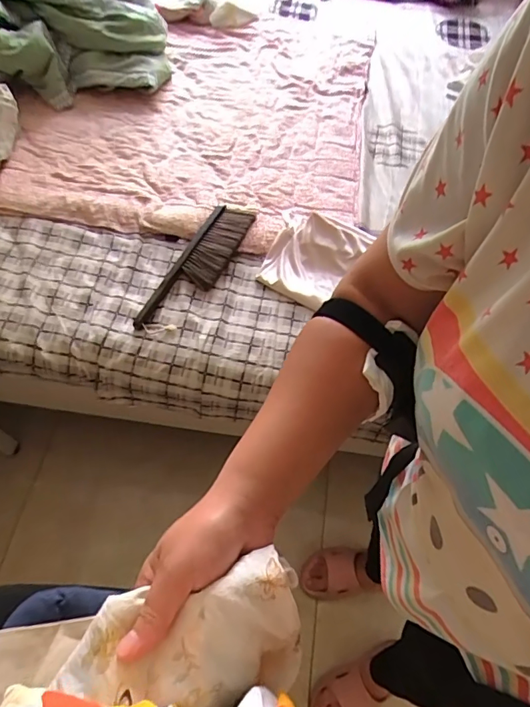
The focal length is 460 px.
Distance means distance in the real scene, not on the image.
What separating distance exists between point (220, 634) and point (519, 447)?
7.58 inches

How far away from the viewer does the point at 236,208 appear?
3.626 ft

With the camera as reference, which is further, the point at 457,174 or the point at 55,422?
the point at 55,422

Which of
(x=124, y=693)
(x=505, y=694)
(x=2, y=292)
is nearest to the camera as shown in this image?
(x=124, y=693)

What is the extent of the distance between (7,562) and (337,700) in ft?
2.644

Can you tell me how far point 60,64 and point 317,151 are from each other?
75.7 centimetres

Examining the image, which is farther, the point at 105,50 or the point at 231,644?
the point at 105,50

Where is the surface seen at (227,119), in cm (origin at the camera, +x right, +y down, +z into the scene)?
(-11.3, -70.0, 136.1)

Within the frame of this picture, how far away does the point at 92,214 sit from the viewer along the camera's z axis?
42.34 inches

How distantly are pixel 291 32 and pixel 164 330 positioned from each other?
1407 millimetres

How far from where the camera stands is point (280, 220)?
1082 millimetres

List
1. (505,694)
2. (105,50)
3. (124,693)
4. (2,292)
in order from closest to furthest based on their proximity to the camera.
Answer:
(124,693) < (505,694) < (2,292) < (105,50)

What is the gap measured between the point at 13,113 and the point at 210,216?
57.8 cm

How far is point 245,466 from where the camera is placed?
0.306 m

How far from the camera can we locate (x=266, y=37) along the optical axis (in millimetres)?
1711

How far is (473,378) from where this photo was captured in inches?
9.34

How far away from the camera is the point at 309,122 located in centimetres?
133.8

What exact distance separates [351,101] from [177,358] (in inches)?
40.53

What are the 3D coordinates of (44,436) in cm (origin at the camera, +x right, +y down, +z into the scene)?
(-68.7, 25.8, 141.6)

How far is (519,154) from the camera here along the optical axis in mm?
220

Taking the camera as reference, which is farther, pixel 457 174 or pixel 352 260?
pixel 352 260

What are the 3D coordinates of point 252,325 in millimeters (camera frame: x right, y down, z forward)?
(-26, -59, 950)

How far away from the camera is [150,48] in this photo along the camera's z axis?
1392 mm
